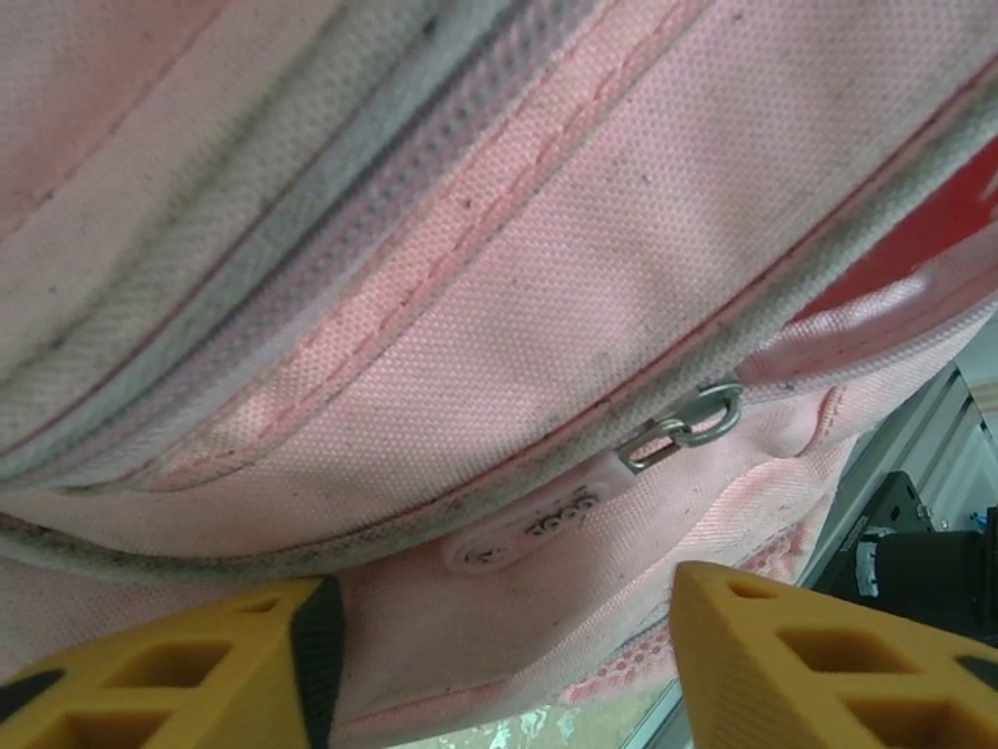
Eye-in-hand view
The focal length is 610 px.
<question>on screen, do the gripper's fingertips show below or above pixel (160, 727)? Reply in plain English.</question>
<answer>In the frame, the gripper's fingertips are above pixel (160, 727).</answer>
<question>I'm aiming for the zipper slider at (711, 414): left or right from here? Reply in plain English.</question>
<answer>The zipper slider at (711, 414) lies to the gripper's right.</answer>
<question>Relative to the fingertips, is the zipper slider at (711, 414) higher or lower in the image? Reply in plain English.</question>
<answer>In the image, the zipper slider at (711, 414) appears higher than the fingertips.</answer>
